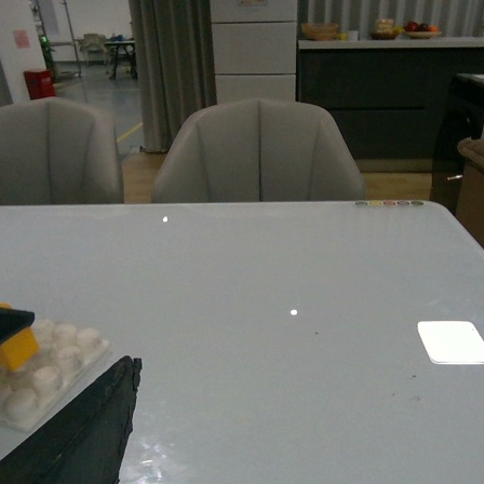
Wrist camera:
Question: From the wrist camera view, how far is the yellow block seen at (21, 346) from the fingertips?
Answer: 0.395 m

